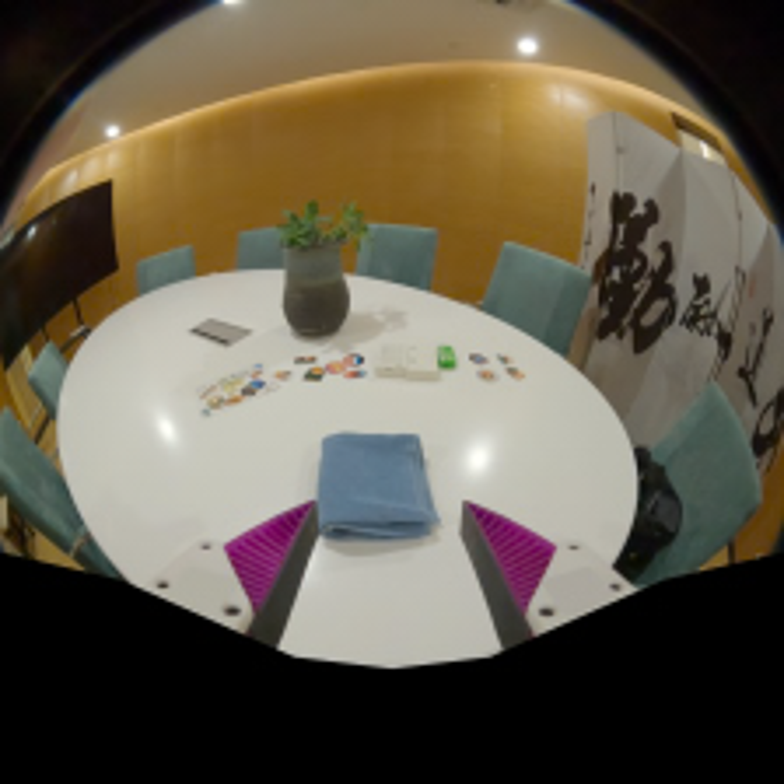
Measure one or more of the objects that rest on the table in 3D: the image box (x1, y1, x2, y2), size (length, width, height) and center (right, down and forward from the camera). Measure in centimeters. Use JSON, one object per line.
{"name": "folded blue towel", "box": [318, 434, 438, 539], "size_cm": [16.6, 16.6, 5.3], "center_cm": [-2.5, 14.8, 45.7]}

